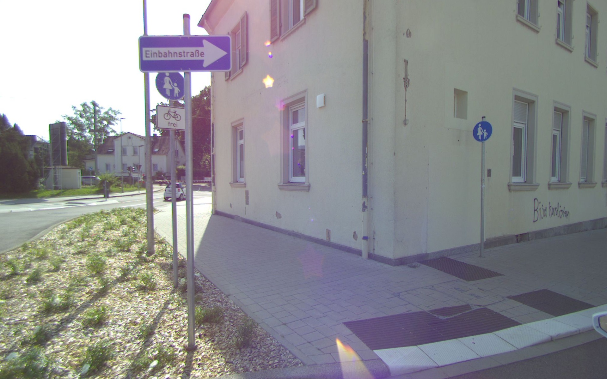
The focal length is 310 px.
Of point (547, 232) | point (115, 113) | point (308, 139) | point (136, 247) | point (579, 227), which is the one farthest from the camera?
point (115, 113)

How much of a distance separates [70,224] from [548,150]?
49.0 feet

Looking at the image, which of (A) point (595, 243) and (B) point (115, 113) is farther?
(B) point (115, 113)

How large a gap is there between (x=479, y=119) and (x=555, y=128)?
18.0 ft

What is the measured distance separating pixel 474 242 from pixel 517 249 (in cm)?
98

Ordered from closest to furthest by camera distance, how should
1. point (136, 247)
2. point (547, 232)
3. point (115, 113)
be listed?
point (136, 247)
point (547, 232)
point (115, 113)

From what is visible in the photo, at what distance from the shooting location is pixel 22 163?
1110 inches

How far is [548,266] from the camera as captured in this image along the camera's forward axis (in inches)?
223

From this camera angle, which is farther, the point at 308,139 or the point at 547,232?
the point at 547,232

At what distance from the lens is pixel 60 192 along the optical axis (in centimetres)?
3029

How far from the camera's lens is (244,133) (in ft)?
36.5

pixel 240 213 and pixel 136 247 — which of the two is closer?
pixel 136 247

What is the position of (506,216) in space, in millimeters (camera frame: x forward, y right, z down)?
(7932, 5107, 610)

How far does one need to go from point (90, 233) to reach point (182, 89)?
743 cm

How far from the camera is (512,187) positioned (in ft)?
26.3

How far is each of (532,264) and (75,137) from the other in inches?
3444

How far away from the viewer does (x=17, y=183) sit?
27462 mm

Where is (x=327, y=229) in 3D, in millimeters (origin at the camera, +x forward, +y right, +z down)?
(7234, 503, 852)

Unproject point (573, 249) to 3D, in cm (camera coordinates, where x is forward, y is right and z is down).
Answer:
(715, 615, 127)

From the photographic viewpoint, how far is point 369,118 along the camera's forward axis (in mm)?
5996

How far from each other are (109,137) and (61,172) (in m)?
39.3

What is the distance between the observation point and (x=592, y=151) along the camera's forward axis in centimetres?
1131

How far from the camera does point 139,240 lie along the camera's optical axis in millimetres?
7927
